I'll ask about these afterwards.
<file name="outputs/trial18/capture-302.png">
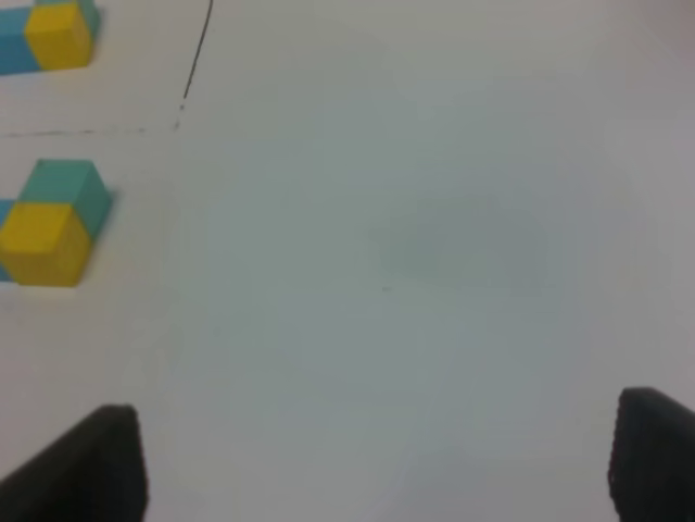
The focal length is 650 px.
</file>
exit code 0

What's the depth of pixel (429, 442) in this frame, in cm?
~29.9 cm

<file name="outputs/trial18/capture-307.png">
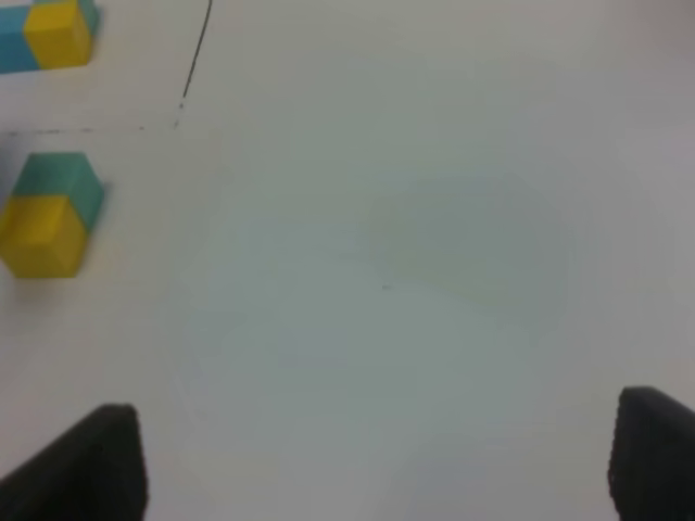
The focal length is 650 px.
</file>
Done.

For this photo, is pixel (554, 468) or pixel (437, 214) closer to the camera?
pixel (554, 468)

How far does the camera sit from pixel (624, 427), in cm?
~11.3 cm

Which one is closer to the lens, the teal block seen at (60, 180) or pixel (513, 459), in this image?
pixel (513, 459)

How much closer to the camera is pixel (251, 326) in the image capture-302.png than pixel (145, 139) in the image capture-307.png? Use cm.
7.9 cm

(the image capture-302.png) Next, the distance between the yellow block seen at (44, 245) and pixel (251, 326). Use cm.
~12.0 cm

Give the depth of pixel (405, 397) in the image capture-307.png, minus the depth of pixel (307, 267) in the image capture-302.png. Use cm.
-6.2 cm

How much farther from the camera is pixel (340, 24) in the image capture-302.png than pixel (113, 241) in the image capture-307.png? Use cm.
12.7 cm

